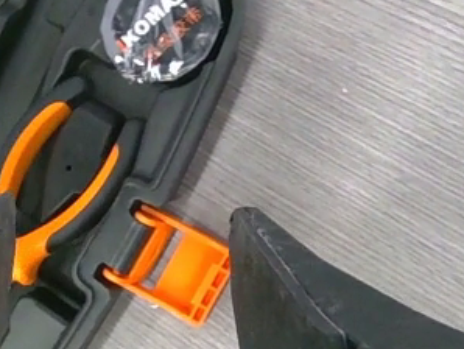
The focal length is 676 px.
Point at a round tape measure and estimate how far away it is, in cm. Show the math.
Pixel: (166, 22)
Opposite edges: (100, 22), (223, 22)
Span in pixels = 223 - 100 = 123 px
Real span: about 5.5 cm
Depth = focal length * real span / span in pixels = 676 * 5.5 / 123 = 30.2 cm
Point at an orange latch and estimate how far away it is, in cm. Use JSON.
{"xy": [173, 264], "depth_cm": 29.5}
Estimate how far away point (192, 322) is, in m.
0.292
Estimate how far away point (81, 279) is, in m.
0.283
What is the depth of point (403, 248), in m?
0.276
